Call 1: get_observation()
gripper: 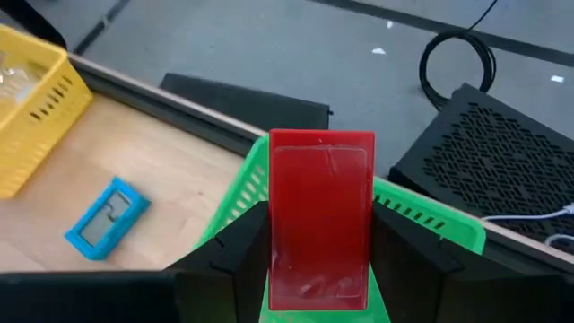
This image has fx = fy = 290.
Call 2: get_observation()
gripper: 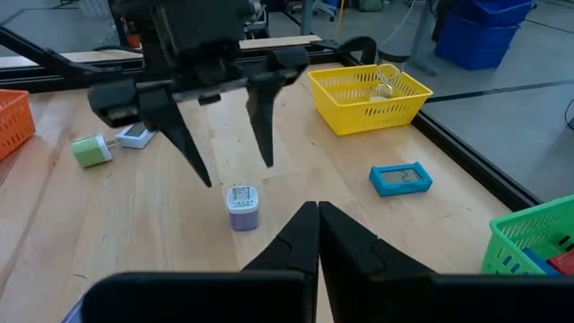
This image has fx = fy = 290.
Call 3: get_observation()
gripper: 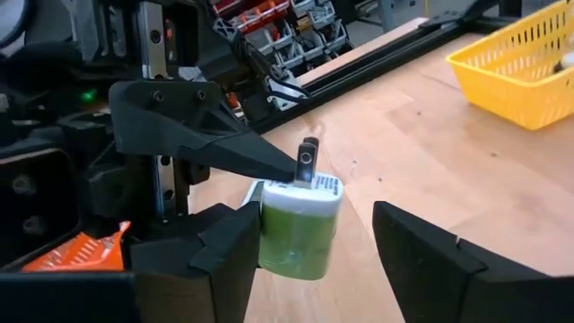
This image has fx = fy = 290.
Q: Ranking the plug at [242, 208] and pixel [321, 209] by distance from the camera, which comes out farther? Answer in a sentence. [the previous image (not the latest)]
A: Between the plug at [242, 208] and pixel [321, 209], the one lying at greater depth is the plug at [242, 208].
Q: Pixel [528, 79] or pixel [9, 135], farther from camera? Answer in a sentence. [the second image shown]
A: In terms of distance to the camera, between pixel [528, 79] and pixel [9, 135] the larger belongs to pixel [528, 79].
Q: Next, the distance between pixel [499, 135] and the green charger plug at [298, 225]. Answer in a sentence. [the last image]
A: The Euclidean distance from pixel [499, 135] to the green charger plug at [298, 225] measures 262 millimetres.
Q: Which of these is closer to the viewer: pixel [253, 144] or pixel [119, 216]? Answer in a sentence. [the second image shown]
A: Of pixel [119, 216] and pixel [253, 144], the one nearer the lens is pixel [119, 216].
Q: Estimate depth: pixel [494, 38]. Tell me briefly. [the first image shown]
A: Looking through the camera, pixel [494, 38] is about 1129 millimetres away.
